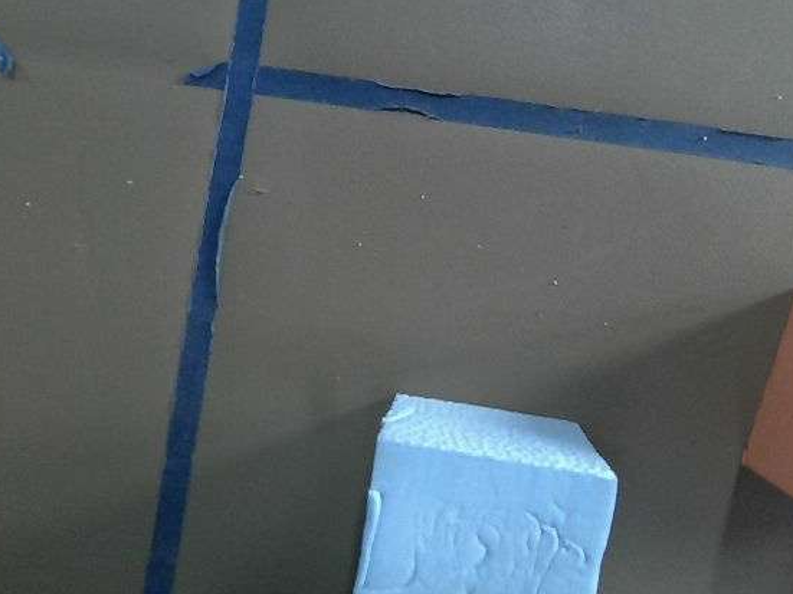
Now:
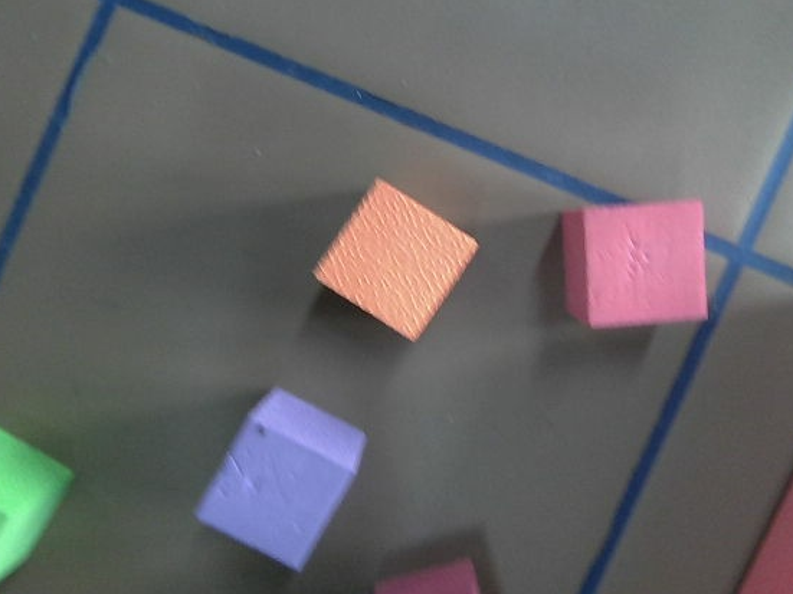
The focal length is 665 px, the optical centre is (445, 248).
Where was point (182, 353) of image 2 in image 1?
out of view
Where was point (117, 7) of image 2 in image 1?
[254, 99]
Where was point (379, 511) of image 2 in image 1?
out of view
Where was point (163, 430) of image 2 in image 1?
out of view
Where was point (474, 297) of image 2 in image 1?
out of view
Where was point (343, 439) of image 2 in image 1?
out of view
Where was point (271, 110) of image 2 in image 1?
[556, 200]
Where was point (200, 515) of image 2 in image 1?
out of view
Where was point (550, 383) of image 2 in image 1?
out of view
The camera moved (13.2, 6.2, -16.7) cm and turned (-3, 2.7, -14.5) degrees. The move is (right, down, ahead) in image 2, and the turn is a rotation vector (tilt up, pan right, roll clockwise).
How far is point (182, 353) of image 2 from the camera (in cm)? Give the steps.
In image 1: out of view, so can't triangulate
Estimated depth: about 39.1 cm
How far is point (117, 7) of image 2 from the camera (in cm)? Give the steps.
In image 1: (254, 99)
Lens distortion: small
Corrected for the turn = (254, 99) rotated by (3, -2.7, 14.5) degrees = (266, 11)
Parallax in x = 266 - 117 = 149 px
Pixels from centre = 266 - 445 = -179 px
Depth = (focal length * move right - pixels from centre * move ahead) / parallax = (665 * 13.2 - (-179) * (-16.7)) / 149 = (8778 - 2989.3) / 149 = 5788.7 / 149 = 38.9 cm
